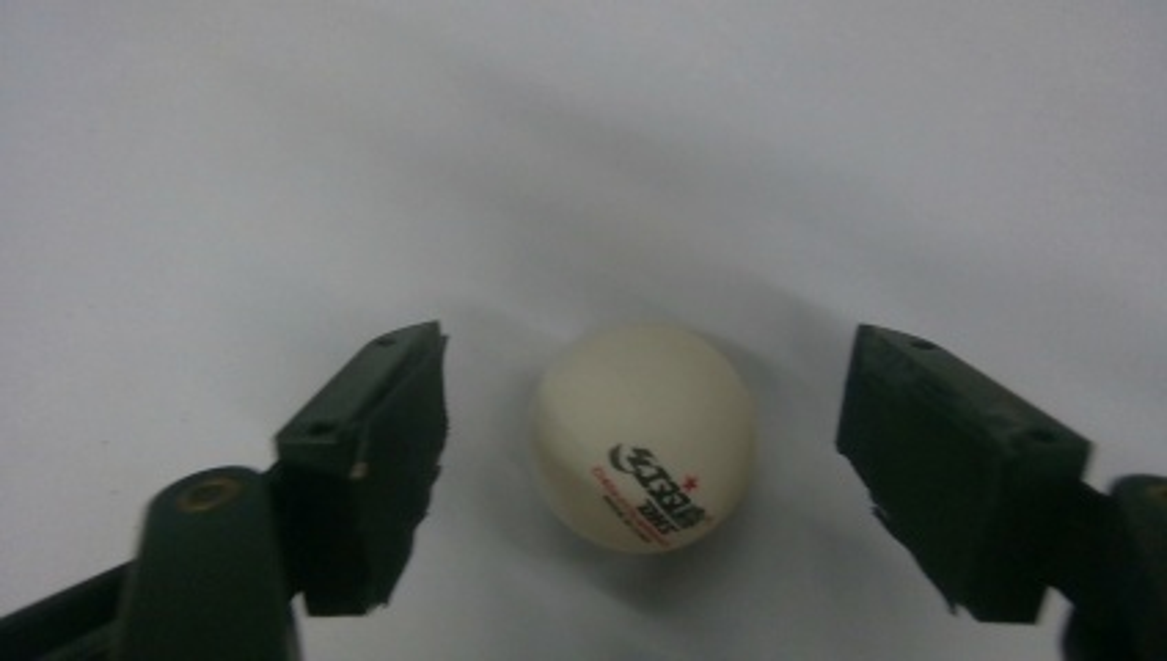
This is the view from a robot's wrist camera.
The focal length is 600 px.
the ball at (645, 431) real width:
4 cm
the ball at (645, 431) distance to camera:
9 cm
